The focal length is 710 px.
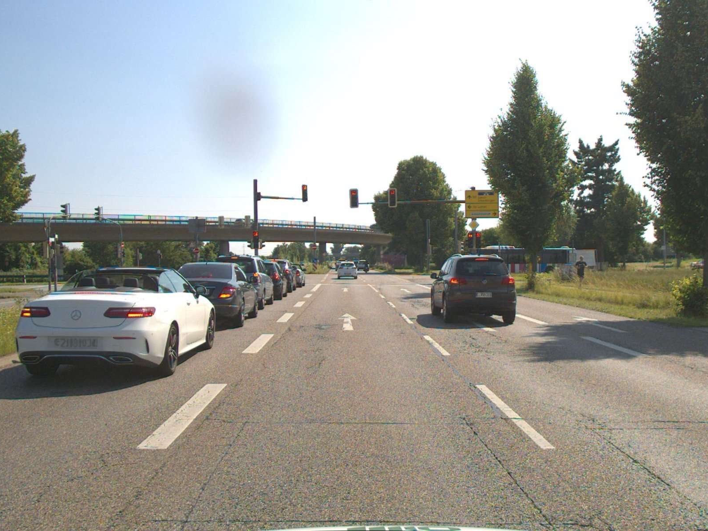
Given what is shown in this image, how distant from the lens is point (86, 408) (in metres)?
7.43

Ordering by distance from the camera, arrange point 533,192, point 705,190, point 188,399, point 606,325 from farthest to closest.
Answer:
point 533,192 → point 705,190 → point 606,325 → point 188,399

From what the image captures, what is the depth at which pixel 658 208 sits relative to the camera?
21.9 m

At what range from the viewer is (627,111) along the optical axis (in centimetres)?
2228

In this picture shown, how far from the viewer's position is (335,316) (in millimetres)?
19738

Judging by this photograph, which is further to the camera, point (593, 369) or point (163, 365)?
point (593, 369)

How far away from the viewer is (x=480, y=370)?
10.1 m

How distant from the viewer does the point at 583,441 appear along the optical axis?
6.10 meters

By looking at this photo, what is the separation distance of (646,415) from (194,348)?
6517mm

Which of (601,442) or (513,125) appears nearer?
(601,442)

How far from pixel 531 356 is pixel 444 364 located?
80.6 inches

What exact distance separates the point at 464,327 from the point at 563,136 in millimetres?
26126

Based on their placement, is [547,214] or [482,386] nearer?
[482,386]

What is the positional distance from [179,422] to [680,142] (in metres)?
19.1

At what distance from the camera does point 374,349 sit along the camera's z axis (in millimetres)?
12200

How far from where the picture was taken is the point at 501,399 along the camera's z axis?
7.84m

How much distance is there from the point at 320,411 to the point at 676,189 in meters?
17.6

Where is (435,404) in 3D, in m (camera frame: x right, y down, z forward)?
(0.86, 1.40, 7.54)

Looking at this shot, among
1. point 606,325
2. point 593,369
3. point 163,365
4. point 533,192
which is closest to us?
point 163,365

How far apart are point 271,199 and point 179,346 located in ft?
133

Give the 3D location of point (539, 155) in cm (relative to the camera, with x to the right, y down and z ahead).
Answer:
(992, -559, 3804)

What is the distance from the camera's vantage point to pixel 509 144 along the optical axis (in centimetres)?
3895

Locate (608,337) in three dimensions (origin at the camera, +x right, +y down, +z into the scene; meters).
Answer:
(5.24, 1.41, 14.64)
